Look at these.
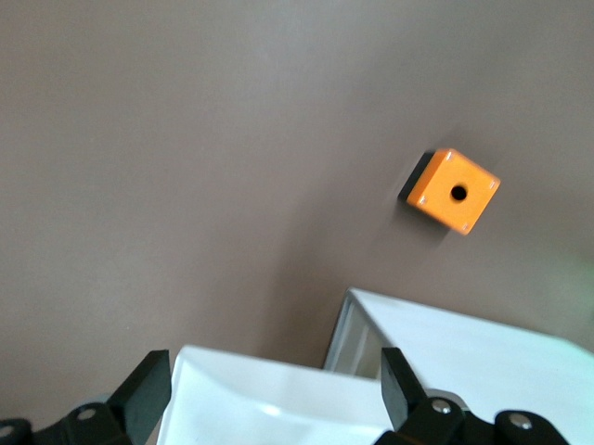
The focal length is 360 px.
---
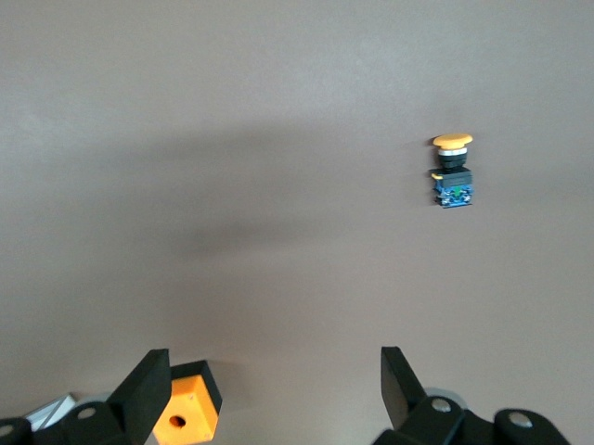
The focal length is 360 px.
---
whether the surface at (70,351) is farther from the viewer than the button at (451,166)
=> yep
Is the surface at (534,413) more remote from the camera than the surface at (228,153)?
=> nope
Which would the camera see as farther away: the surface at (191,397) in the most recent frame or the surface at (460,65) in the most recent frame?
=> The surface at (191,397) in the most recent frame is more distant.
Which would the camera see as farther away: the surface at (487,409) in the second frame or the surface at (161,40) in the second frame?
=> I think the surface at (487,409) in the second frame.
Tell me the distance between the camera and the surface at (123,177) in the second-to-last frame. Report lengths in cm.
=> Somewhere near 44.1 cm.
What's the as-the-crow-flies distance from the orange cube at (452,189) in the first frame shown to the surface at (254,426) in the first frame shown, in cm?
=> ~33.8 cm
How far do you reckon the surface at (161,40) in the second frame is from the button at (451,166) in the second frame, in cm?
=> Somewhere around 34.2 cm.
